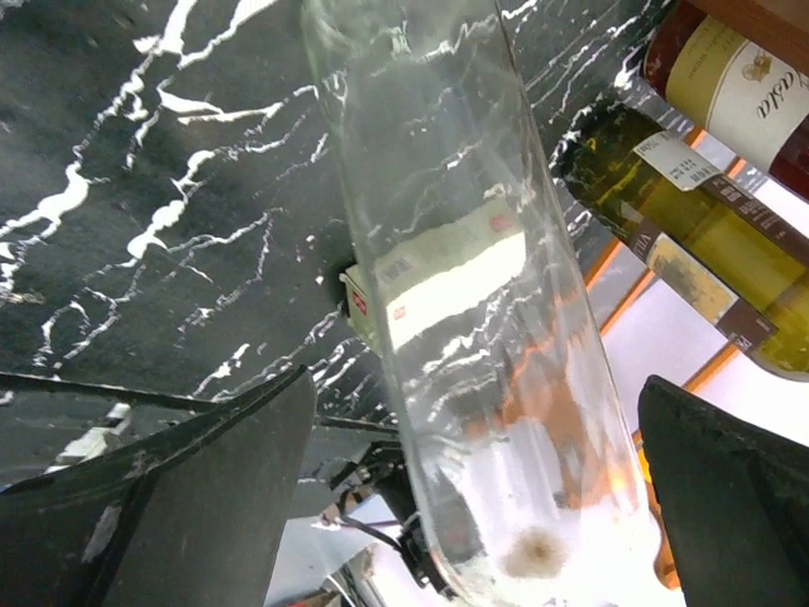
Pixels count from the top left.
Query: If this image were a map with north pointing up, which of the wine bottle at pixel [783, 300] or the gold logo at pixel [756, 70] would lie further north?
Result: the gold logo
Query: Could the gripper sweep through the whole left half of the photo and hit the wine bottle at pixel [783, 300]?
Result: no
